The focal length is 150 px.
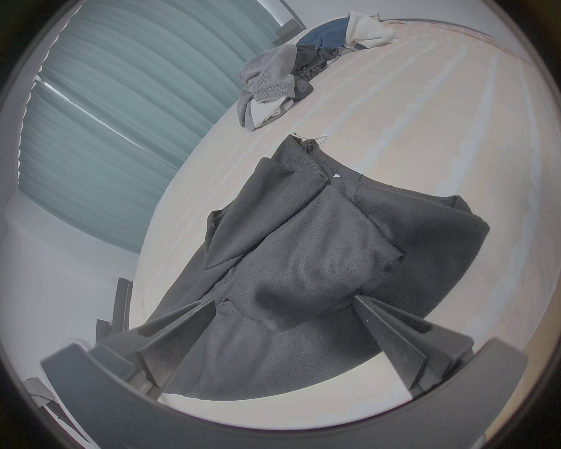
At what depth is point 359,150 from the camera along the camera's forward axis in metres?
0.14

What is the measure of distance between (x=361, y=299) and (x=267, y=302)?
0.07m

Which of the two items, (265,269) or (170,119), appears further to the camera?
(170,119)

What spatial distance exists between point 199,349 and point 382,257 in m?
0.23

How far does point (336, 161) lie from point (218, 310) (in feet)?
0.69

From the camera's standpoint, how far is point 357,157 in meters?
0.14

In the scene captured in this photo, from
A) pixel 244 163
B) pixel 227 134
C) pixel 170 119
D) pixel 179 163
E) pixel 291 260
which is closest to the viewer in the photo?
pixel 291 260

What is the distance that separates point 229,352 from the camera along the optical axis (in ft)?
0.41

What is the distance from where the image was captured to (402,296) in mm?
72

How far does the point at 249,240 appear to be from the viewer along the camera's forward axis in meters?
0.16

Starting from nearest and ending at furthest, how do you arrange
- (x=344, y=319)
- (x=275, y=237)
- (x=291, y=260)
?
(x=344, y=319), (x=291, y=260), (x=275, y=237)

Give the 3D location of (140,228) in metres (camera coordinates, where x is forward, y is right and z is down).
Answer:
(1.554, -1.839, 0.055)

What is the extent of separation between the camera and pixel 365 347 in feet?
0.23

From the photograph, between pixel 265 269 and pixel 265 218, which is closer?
pixel 265 269

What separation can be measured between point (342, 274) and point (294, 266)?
0.04m

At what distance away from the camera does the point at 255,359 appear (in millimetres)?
108

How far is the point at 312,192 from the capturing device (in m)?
0.14

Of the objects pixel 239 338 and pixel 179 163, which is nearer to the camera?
pixel 239 338

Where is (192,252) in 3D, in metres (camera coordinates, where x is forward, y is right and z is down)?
(0.279, -0.179, 0.056)

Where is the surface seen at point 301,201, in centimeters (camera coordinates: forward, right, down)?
(14.2, 2.0, -2.2)

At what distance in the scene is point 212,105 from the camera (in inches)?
42.10

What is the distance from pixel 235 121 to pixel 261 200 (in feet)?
1.79

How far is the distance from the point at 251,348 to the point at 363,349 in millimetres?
99
